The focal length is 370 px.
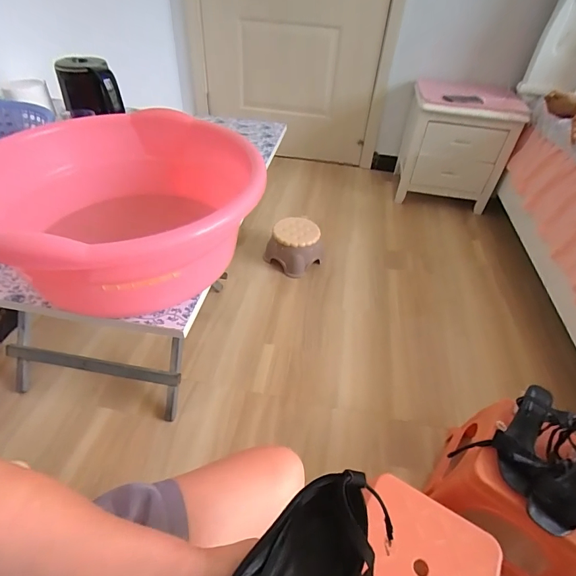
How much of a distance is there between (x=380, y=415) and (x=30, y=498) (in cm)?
92.9

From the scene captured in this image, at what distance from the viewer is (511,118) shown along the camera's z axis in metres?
1.578

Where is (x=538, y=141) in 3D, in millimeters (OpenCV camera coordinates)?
(1037, -608, 1527)

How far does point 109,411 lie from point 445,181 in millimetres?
1720

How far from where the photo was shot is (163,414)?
100.7 centimetres

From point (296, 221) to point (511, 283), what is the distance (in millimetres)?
934

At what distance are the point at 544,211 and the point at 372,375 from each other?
98.1 cm

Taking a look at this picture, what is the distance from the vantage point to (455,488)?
75.4 cm

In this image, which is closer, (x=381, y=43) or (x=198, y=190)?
(x=198, y=190)

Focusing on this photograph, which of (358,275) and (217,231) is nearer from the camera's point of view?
(217,231)

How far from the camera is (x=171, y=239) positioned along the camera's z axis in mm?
384

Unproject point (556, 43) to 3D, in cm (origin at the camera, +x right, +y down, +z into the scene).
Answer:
(112.9, -102.7, 154.9)

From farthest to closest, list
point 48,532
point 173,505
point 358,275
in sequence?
point 358,275, point 173,505, point 48,532

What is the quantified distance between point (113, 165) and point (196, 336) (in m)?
0.875

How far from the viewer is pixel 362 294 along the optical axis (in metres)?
1.553

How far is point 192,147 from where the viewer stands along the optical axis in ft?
2.122

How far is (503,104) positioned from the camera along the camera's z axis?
157.3 centimetres

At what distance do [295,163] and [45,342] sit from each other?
1.535m

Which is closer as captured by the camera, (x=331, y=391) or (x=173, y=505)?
(x=173, y=505)

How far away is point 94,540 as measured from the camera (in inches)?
10.11

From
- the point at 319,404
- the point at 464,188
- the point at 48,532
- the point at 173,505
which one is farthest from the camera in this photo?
the point at 464,188

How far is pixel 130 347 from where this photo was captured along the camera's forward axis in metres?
1.226

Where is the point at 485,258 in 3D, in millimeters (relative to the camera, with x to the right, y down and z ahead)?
(887, -132, 1656)
